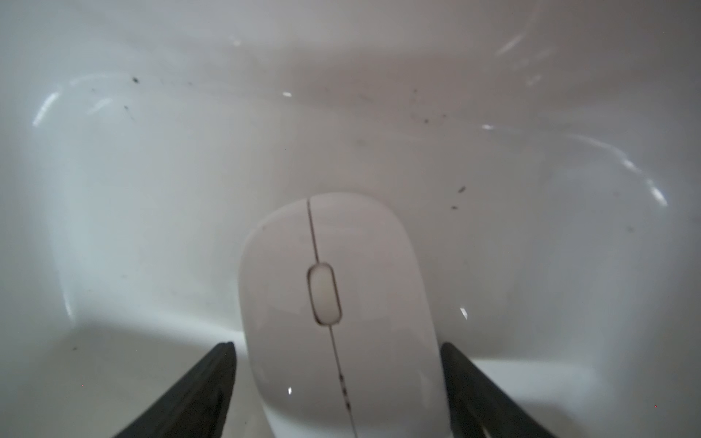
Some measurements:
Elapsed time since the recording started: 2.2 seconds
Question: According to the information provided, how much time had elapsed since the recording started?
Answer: 2.2 seconds

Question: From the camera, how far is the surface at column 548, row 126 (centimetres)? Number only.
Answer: 7.4

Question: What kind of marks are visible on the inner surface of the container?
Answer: Small, scattered dark specks

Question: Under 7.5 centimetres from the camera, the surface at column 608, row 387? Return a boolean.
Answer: false

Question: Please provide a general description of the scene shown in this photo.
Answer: A white computer mouse is seen from above inside a glossy white container with rounded corners. Two dark gripper fingers appear at the lower edge of the view, one on either side of the mouse. The image is somewhat blurry, and small dark specks are scattered across the container.

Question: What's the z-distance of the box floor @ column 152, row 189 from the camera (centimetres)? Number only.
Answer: 9.2

